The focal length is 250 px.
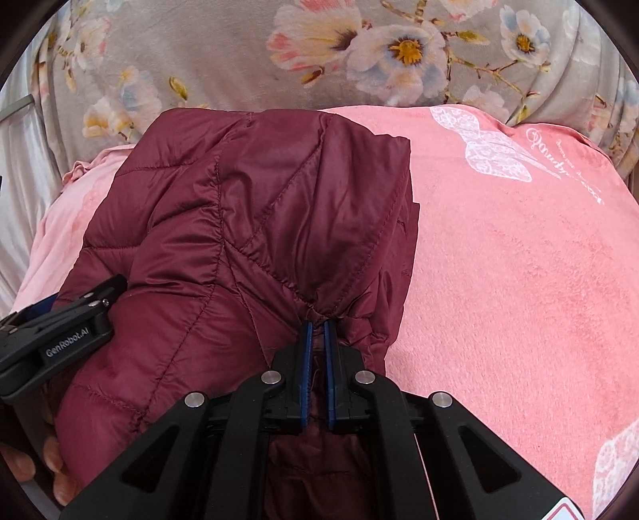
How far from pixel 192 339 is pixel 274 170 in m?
0.086

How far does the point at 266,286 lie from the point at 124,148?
669mm

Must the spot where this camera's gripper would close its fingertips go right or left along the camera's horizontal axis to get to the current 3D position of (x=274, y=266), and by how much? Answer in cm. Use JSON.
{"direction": "left", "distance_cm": 2.2}

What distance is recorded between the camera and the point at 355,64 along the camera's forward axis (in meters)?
0.347

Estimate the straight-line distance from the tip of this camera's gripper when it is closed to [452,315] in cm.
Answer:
8.0

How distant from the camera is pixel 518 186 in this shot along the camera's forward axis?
0.229m

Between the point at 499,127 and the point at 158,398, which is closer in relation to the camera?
the point at 158,398

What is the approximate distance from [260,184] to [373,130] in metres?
0.328

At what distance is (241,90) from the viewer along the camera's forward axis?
1.281 ft

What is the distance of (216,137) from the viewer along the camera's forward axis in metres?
0.134

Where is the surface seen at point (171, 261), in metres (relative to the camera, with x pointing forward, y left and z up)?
(0.106, 0.074, 0.004)

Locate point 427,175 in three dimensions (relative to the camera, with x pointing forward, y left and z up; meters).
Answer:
(0.258, -0.124, 0.109)

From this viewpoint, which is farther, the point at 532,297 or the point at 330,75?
the point at 330,75

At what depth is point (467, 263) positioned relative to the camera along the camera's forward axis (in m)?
0.162

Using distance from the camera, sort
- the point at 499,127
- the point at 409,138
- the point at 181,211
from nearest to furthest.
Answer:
the point at 181,211 → the point at 409,138 → the point at 499,127

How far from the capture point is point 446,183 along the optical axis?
9.52 inches

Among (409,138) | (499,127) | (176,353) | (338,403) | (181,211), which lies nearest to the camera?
(338,403)

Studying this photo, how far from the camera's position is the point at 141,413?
0.238 ft

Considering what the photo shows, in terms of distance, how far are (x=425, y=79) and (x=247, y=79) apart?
1.175 feet

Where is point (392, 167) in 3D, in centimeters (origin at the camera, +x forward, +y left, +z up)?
(10.3, -3.2, 4.6)

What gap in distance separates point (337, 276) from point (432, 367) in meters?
0.073

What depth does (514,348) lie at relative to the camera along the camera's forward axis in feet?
0.363

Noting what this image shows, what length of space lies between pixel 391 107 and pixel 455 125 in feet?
0.427

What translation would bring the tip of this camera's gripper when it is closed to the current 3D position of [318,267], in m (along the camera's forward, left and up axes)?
(-0.023, 0.002, 0.037)

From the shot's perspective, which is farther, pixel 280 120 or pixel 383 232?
pixel 280 120

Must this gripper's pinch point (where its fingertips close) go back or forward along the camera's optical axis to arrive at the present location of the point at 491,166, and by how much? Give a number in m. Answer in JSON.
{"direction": "forward", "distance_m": 0.137}

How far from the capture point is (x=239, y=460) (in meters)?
0.041
